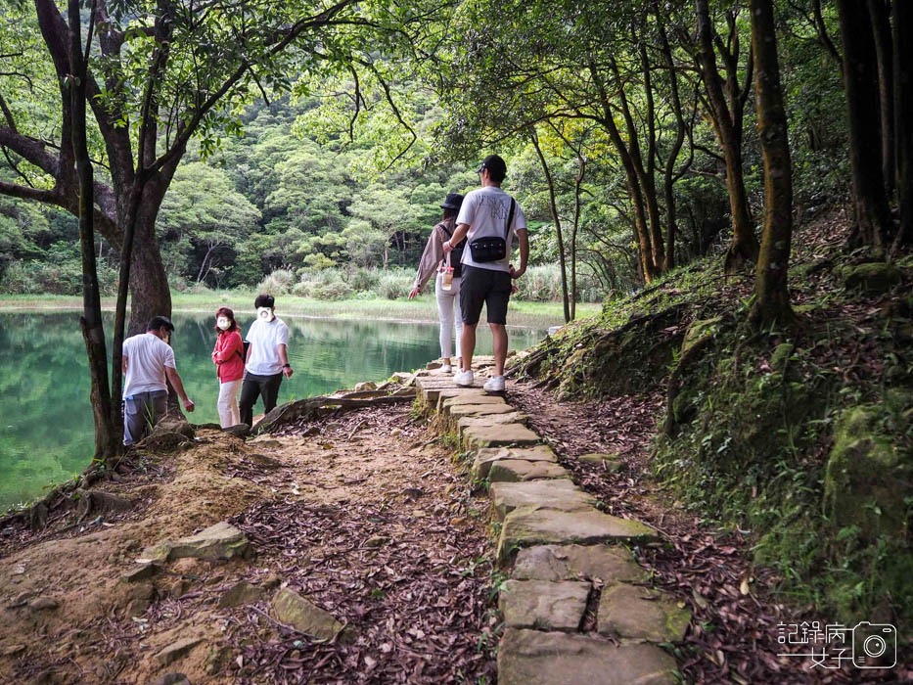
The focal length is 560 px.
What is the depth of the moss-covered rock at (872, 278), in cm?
307.0
